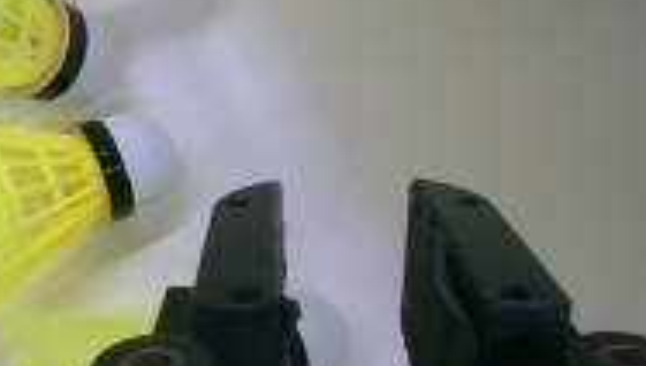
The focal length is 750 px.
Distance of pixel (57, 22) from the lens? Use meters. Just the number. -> 0.19
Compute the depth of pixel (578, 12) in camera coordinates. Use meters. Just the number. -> 0.25
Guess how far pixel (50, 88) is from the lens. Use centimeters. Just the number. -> 19
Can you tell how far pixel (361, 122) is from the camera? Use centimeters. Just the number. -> 23
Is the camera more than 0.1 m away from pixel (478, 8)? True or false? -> true
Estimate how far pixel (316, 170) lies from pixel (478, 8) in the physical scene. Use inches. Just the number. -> 3
